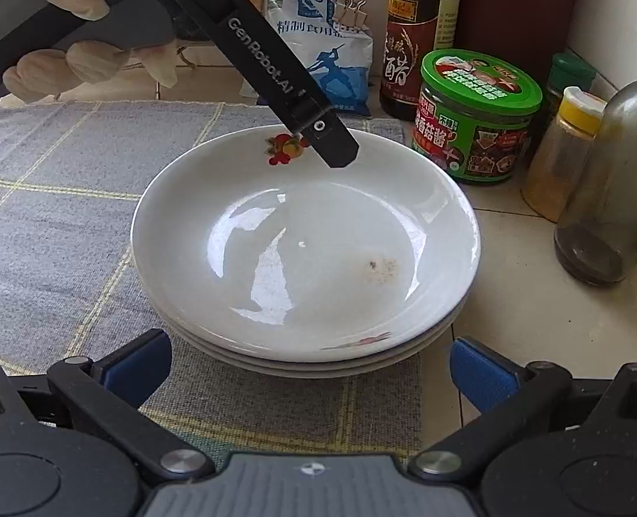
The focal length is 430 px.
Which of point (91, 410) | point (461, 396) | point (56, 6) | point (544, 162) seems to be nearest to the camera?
point (91, 410)

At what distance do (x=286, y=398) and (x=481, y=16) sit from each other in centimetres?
36.0

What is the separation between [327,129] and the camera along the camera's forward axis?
0.190m

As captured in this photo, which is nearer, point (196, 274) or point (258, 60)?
point (258, 60)

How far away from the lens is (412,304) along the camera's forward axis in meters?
0.208

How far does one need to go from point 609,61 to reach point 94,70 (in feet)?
1.219

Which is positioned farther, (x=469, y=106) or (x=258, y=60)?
(x=469, y=106)

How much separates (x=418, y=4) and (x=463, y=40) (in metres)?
0.059

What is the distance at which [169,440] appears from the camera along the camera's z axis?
6.2cm

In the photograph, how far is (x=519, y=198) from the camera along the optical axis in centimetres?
32.6

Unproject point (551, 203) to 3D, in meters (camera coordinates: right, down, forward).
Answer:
(0.181, -0.041, 0.300)

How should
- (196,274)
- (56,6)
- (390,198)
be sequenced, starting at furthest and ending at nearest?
(390,198), (196,274), (56,6)

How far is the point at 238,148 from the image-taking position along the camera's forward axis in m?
0.274

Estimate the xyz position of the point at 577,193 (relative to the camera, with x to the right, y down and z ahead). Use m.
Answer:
(0.176, -0.042, 0.255)

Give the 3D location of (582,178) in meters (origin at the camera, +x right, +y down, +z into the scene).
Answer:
(0.177, -0.051, 0.249)

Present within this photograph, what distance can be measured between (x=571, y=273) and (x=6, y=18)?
0.356 m

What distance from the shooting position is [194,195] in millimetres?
254

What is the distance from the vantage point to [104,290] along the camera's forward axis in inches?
9.24

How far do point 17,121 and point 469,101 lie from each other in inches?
18.43

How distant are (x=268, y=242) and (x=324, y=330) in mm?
70

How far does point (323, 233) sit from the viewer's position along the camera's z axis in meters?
0.258

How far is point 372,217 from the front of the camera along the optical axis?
10.42 inches

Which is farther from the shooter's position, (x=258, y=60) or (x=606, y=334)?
(x=606, y=334)
